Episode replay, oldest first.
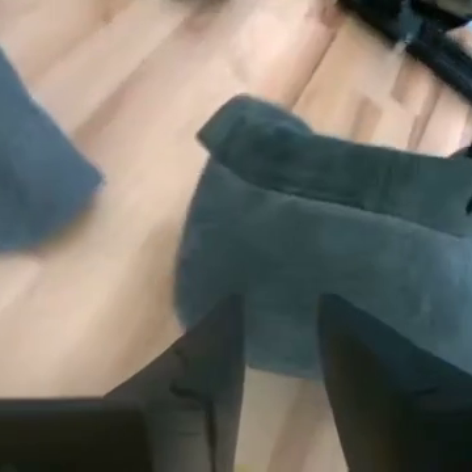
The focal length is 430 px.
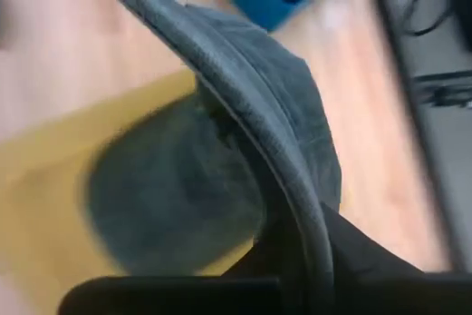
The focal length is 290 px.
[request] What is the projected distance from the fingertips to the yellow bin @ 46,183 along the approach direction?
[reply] 13.8 cm
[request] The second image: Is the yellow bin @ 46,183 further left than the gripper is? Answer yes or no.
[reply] Yes
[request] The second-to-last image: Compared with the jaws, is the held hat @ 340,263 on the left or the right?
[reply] Right
